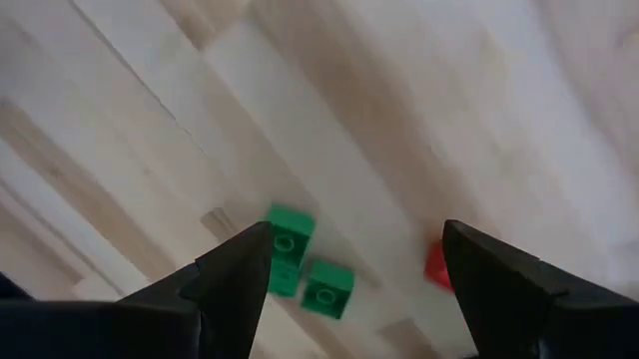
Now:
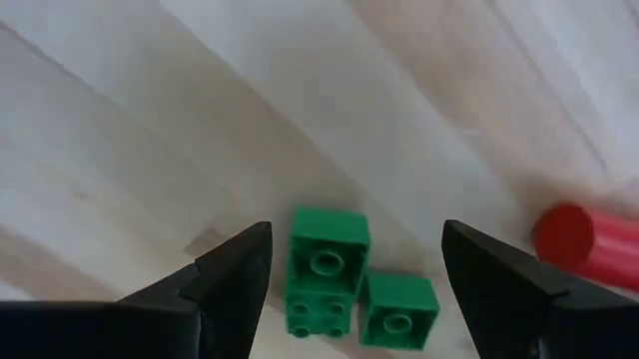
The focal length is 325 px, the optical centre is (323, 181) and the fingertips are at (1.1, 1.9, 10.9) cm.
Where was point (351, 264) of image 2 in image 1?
[299, 247]
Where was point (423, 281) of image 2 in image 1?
[347, 270]
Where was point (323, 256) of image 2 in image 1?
[283, 239]
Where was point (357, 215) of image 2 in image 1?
[309, 217]
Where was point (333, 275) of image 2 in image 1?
[286, 252]
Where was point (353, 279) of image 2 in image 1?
[299, 258]
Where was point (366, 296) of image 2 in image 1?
[307, 272]
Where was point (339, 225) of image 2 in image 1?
[294, 220]
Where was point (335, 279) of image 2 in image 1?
[287, 255]
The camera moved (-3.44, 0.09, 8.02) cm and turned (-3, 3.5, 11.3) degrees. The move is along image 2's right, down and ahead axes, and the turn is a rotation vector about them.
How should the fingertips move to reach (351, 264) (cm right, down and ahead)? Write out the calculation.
In image 1: (299, 247)
Lens distortion: small
With the camera's turn undone = (299, 247) rotated by (3, -3.5, -11.3) degrees = (291, 235)
Shift in x = 291 - 351 = -60 px
Pixels from centre = 291 - 323 = -32 px
Depth = (focal length × move right - pixels from centre × move ahead) / shift = (325 × (-3.44) - (-32) × 8.02) / (-60) = (-1118 - (-256.64)) / (-60) = -861.36 / (-60) = 14.4 cm
Right of the camera = (x - centre x) × depth / focal length = (351 - 323) × 14.4 / 325 = 1.2 cm
Down from the camera = (y - centre y) × depth / focal length = (264 - 181) × 14.4 / 325 = 3.7 cm
From the fingertips = (right, down, depth) - fingertips = (1.2, 3.7, 14.4) - (1.1, 1.9, 10.9) = (0.1, 1.8, 3.5) cm
If I closed now, would that point be between the fingertips? no
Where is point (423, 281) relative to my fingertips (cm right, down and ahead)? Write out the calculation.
In image 1: (347, 270)
Lens distortion: small
With the camera's turn undone = (347, 270) rotated by (3, -3.5, -11.3) degrees = (342, 247)
Shift in x = 342 - 423 = -81 px
Pixels from centre = 342 - 323 = 19 px
Depth = (focal length × move right - pixels from centre × move ahead) / shift = (325 × (-3.44) - 19 × 8.02) / (-81) = (-1118 - 152.38) / (-81) = -1270.38 / (-81) = 15.7 cm
Right of the camera = (x - centre x) × depth / focal length = (423 - 323) × 15.7 / 325 = 4.8 cm
Down from the camera = (y - centre y) × depth / focal length = (281 - 181) × 15.7 / 325 = 4.8 cm
From the fingertips = (right, down, depth) - fingertips = (4.8, 4.8, 15.7) - (1.1, 1.9, 10.9) = (3.7, 2.9, 4.8) cm
If I closed now, would that point be between the fingertips? no
